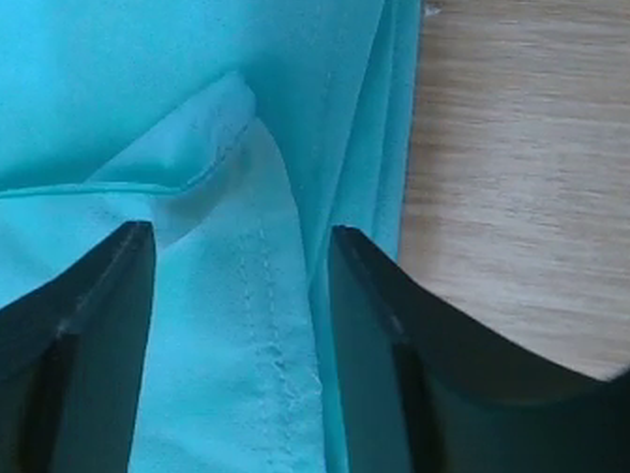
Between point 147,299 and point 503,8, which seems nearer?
point 147,299

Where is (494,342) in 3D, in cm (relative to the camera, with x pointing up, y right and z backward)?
(-1.2, 2.1, -9.1)

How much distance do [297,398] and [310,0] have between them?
98 mm

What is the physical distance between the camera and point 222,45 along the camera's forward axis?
6.81 inches

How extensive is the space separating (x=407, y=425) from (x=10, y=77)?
0.500 ft

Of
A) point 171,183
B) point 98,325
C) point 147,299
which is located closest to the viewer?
point 98,325

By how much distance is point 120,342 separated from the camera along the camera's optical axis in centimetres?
10.8

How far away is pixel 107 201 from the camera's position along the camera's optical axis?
0.167 metres

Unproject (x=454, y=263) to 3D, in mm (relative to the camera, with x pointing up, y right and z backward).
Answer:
(-6, 34, -187)

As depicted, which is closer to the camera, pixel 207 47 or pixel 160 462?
pixel 207 47

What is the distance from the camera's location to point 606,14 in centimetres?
16.5

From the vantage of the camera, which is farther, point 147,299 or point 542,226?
point 542,226

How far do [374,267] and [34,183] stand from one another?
111mm

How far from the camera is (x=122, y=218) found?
0.547 ft

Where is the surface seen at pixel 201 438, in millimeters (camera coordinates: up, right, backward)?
(-53, -30, -199)

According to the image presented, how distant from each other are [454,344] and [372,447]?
1.7 centimetres

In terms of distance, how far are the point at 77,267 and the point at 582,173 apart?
120mm

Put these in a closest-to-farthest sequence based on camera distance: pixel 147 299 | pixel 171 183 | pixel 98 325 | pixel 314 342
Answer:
pixel 98 325
pixel 147 299
pixel 171 183
pixel 314 342

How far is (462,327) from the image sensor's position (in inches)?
3.76

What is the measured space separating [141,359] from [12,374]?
0.194ft

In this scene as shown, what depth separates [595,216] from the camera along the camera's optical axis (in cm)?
18.0

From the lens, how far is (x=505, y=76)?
0.562ft

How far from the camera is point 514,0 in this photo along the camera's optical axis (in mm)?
165
